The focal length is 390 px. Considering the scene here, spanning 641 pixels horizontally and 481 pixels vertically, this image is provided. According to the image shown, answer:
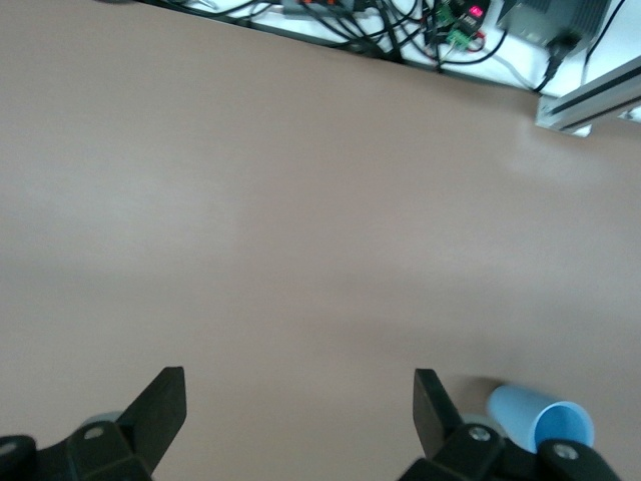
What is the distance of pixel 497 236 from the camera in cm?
53.0

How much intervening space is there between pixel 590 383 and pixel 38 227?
763 mm

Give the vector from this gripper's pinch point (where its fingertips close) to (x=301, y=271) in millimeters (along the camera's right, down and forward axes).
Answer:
(-18, -28, 341)

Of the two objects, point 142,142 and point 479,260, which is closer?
point 142,142

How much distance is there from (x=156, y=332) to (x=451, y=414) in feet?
1.474

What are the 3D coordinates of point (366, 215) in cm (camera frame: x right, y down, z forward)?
(5.6, -3.8, 51.3)

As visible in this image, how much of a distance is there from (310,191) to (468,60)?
0.278m

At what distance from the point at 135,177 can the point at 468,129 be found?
44.1cm

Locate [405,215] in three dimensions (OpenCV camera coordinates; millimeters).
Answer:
(109, -39, 518)

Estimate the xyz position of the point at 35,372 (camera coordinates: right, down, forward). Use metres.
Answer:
(-0.354, 0.157, 0.473)

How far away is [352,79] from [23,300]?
0.498 m

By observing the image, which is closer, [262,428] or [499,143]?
[262,428]

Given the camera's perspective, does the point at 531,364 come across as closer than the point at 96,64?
No

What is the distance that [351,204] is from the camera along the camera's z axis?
0.512 meters

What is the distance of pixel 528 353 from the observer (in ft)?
1.752

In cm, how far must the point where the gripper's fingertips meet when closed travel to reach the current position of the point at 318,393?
36.6

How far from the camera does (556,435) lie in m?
0.489

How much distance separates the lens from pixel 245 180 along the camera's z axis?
0.499 meters

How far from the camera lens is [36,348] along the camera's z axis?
47.3 cm

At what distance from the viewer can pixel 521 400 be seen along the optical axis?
0.483 meters

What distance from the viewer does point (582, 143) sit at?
1.777 feet

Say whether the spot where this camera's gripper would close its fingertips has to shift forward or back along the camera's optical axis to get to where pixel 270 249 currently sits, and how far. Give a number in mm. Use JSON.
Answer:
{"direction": "forward", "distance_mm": 337}

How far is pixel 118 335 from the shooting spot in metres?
0.482

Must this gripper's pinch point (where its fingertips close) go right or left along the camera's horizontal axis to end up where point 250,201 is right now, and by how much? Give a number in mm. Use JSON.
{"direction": "left", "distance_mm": 83}
